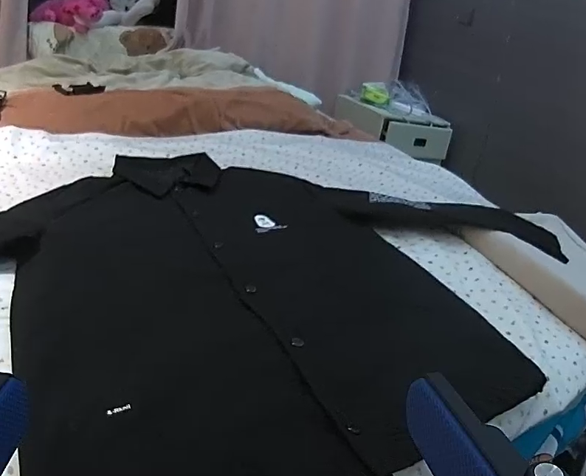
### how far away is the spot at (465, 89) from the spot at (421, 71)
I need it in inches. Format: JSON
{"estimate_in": 12.6}

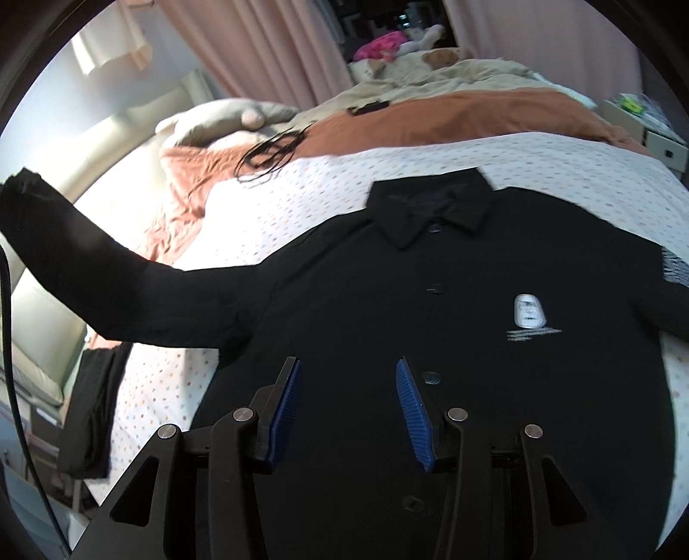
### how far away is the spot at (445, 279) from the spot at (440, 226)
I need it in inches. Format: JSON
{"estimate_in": 3.5}

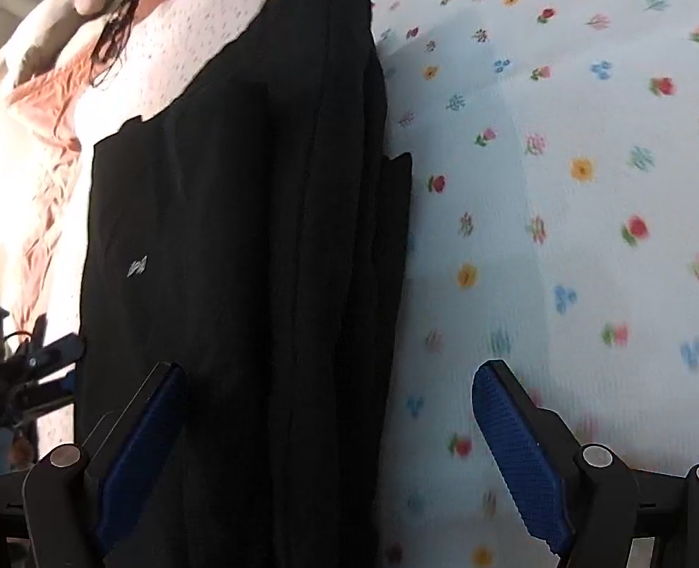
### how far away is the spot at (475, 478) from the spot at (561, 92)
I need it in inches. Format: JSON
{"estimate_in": 4.8}

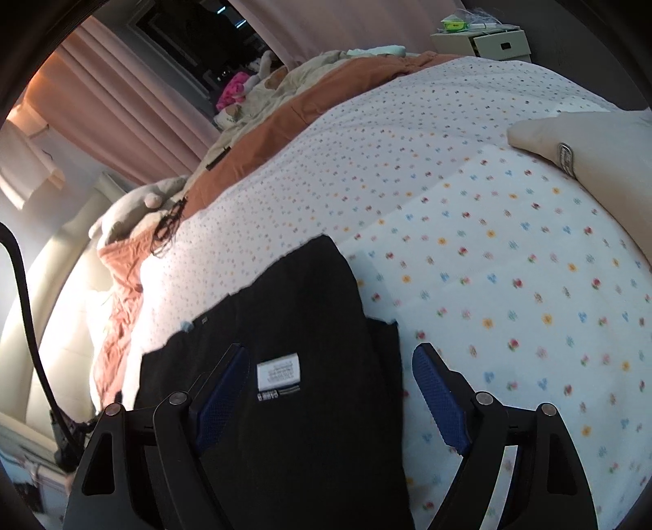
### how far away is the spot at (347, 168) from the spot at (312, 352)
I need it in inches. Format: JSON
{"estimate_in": 11.6}

